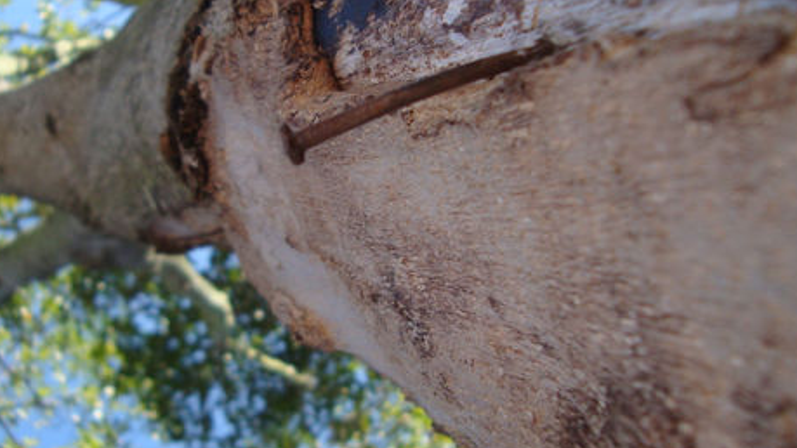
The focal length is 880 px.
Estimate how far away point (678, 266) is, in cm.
14.9
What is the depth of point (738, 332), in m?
0.142
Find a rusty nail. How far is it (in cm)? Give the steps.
Location: (405, 98)
Edge pixels: (283, 143), (547, 42)
Apparent size = √((547 − 283)² + (143 − 42)²) = 283 px
Actual size ≈ 6.5 cm
Depth = focal length × actual size / apparent size = 880 × 6.5 / 283 = 20.2 cm
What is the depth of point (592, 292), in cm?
16.6
